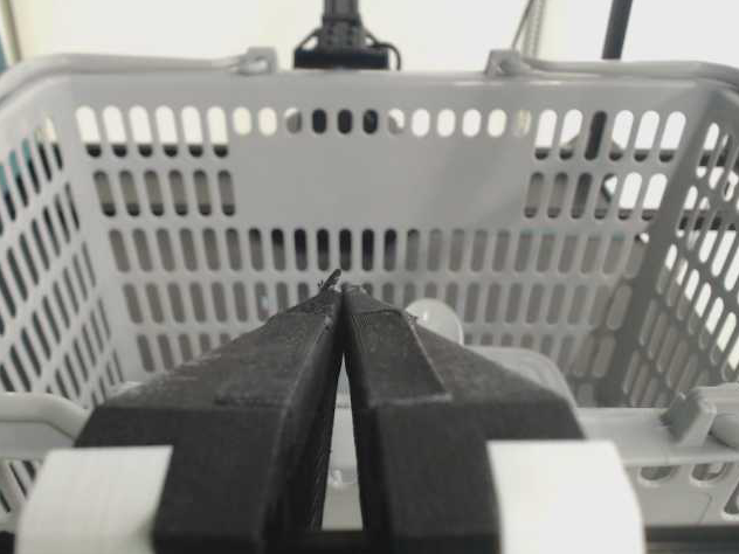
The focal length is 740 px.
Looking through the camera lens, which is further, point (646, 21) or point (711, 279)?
point (646, 21)

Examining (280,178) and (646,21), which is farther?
(646,21)

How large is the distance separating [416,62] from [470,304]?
73.9 cm

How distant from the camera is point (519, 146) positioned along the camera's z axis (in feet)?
1.598

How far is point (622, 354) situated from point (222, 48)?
874 mm

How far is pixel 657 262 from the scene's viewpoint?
52.2cm

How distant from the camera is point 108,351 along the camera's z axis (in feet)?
1.676

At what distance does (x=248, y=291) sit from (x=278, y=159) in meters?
0.110

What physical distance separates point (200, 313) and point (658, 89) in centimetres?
35.0

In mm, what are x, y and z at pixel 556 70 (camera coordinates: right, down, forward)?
(110, -122, 442)

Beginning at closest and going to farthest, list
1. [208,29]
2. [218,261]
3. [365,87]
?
[365,87] < [218,261] < [208,29]

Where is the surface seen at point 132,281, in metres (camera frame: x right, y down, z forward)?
(-0.169, 0.003, 0.528)

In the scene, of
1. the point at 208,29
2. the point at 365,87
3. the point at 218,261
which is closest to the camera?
the point at 365,87

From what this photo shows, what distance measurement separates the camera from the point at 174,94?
0.436 m

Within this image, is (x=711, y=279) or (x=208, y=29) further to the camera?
(x=208, y=29)

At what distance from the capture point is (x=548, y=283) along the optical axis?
21.68 inches

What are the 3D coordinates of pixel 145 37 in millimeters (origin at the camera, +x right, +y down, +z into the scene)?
(-358, -382, 1179)

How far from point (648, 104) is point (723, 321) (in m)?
0.138

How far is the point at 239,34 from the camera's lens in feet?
3.878

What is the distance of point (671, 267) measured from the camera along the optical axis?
1.682 feet

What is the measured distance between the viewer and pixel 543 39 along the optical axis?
1208mm

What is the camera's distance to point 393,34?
118.5 cm

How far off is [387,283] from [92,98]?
244 mm
